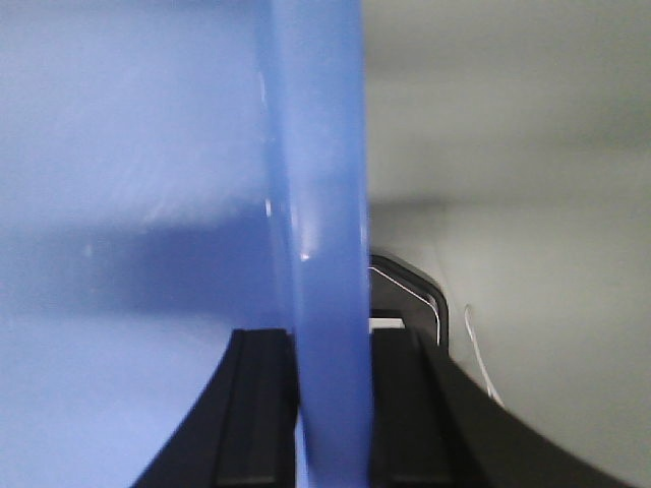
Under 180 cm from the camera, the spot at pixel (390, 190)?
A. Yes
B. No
A

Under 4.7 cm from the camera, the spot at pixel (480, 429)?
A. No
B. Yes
A

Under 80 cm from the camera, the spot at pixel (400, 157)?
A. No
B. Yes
A

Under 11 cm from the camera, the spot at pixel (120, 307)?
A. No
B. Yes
A

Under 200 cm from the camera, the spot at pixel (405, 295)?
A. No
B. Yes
B

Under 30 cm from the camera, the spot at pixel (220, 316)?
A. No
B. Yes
B

